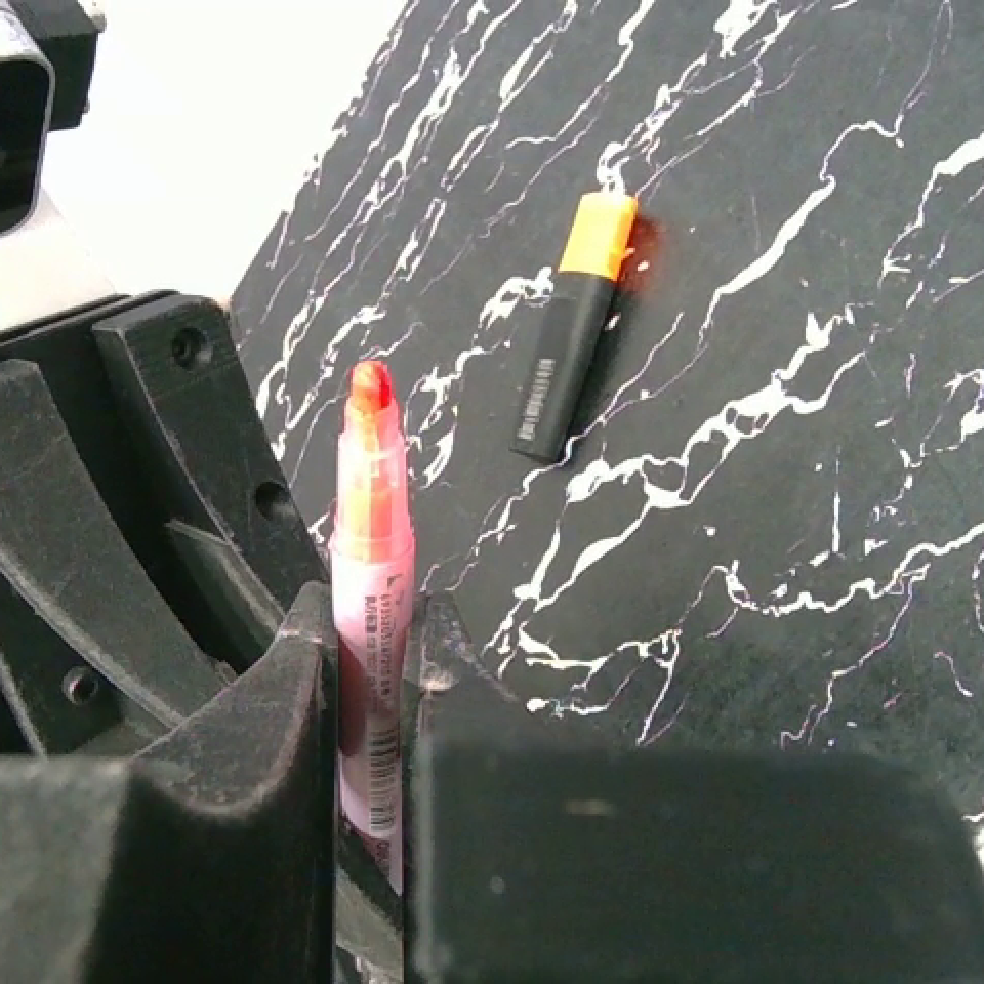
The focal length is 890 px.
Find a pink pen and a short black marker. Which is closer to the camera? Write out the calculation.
Pink pen: at (372, 527), depth ≈ 11.1 cm
Short black marker: at (577, 312), depth ≈ 34.1 cm
Comparison: 11.1 < 34.1
Closer to the camera: pink pen
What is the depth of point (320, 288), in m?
0.53
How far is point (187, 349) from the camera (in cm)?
16.5
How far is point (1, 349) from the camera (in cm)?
15.1
